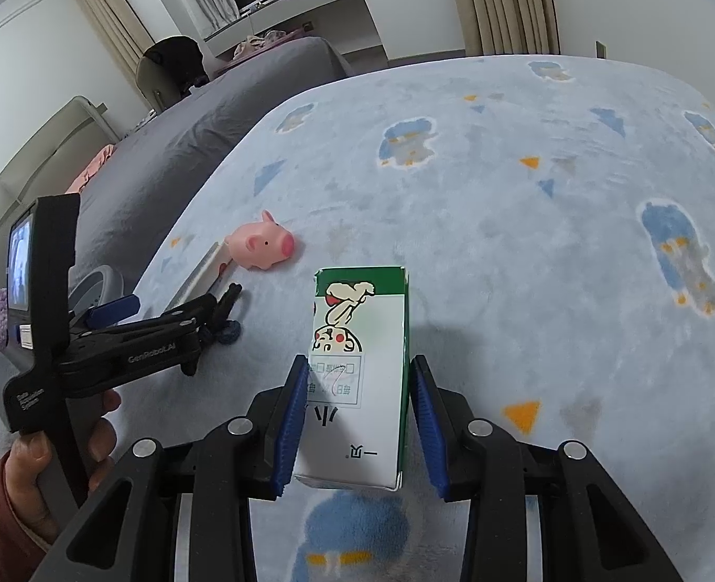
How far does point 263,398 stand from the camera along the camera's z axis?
0.302 feet

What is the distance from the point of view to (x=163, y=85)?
149.6cm

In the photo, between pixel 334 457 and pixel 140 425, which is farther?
pixel 140 425

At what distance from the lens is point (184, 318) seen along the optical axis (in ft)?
0.558

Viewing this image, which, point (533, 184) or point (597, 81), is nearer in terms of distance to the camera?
point (533, 184)

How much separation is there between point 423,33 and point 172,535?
213.6 cm

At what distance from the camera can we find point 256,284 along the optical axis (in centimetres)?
21.6

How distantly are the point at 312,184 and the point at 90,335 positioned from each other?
0.678 feet

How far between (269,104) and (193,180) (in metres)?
0.335

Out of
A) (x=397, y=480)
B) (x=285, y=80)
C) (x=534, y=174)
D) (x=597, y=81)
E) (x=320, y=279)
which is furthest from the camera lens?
(x=285, y=80)

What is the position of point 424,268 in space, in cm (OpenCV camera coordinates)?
(3.7, -1.2, 17.4)

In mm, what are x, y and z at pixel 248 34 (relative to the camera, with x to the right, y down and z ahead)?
(-847, -1975, 1796)

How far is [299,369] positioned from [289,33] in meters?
2.752

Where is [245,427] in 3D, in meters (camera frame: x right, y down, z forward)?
(-0.029, 0.035, 0.075)

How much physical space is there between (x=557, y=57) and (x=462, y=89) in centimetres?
19.3

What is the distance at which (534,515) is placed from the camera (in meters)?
0.091

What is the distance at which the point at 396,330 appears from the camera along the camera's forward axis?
0.110 metres

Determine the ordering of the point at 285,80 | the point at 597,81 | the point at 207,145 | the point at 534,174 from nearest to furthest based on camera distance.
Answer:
the point at 534,174 < the point at 597,81 < the point at 207,145 < the point at 285,80

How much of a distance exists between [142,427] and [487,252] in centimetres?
25.4

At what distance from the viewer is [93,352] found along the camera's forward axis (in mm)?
114

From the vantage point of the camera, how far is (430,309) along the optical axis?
158 mm

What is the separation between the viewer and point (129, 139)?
149.9 centimetres

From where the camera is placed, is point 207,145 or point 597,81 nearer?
point 597,81
